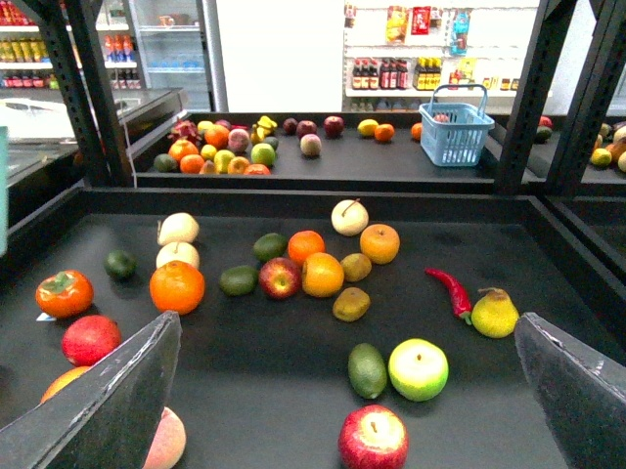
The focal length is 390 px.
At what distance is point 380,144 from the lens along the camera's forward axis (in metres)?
1.591

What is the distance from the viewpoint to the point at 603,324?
685 millimetres

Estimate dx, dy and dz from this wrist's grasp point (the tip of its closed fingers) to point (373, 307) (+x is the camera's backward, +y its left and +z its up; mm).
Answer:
(-636, -106, -106)

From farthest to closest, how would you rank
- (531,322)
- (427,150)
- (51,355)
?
(427,150) > (51,355) > (531,322)

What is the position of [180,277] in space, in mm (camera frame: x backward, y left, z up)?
(-697, 237, -69)

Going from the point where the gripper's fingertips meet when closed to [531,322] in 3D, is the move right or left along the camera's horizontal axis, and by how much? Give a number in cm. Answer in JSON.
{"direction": "right", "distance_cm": 4.5}

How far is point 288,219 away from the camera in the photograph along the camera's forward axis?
1045 mm

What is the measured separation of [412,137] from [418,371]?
4.230 ft

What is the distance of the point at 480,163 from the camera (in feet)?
4.557

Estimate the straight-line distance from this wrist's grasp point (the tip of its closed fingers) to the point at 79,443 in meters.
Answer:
0.060

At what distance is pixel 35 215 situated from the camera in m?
0.915

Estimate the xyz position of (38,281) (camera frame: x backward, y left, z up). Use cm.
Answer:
(-82.6, 58.7, -9.1)

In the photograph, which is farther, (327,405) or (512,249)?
(512,249)

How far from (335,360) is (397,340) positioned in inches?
4.56

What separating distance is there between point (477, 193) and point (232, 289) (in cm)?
73.1

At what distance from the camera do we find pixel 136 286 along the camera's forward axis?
31.70 inches

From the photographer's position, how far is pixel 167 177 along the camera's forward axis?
3.636ft

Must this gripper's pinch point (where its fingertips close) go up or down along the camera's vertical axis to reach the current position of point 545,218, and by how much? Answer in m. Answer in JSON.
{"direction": "up", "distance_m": 0.071}

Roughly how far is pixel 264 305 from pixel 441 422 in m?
0.371

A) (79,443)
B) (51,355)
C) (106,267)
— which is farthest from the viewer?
(106,267)

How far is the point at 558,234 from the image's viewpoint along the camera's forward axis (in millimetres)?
845

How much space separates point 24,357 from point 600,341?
38.18 inches

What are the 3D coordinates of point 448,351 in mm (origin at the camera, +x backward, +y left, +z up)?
(-638, -223, -185)

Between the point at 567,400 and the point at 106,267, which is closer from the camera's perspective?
the point at 567,400

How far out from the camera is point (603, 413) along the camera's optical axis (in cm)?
7.3

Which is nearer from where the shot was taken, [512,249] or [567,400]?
[567,400]

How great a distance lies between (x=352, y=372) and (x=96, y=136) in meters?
0.882
